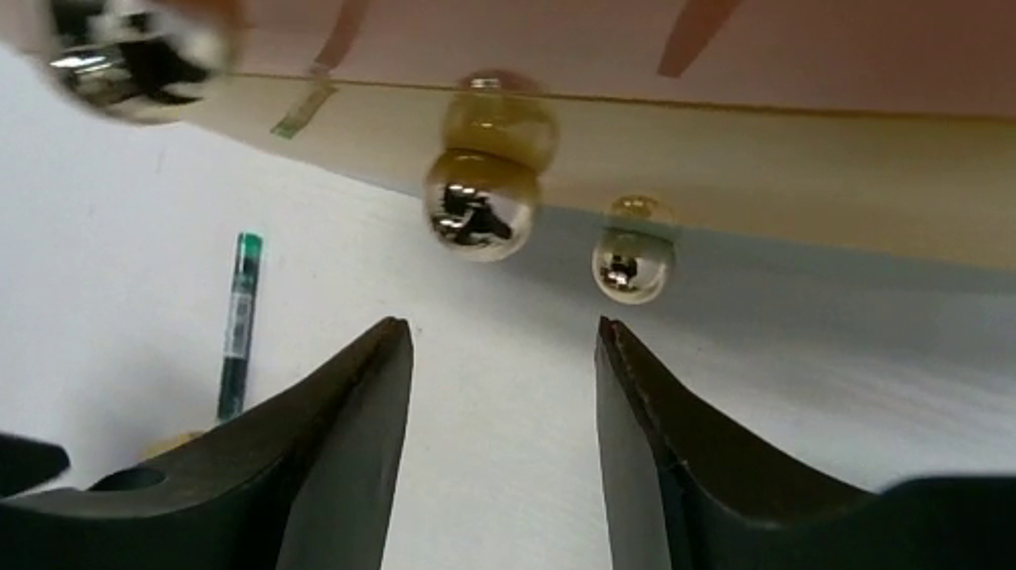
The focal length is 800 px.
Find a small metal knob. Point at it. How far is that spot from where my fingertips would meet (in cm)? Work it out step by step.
Where the fingertips would meet: pixel (502, 340), depth ≈ 14.9 cm
Small metal knob: pixel (479, 197), depth ≈ 14.6 cm
Forward = object depth - fingertip depth = 14.6 - 14.9 = -0.3 cm
Right of the fingertips ≈ -0.4 cm
Down from the fingertips ≈ -2.6 cm
Total distance = √(forward² + right² + down²) = √((-0.3)² + (-0.4)² + (-2.6)²) = 2.6 cm
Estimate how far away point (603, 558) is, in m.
0.268
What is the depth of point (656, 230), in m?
0.216
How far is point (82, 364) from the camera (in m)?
0.438
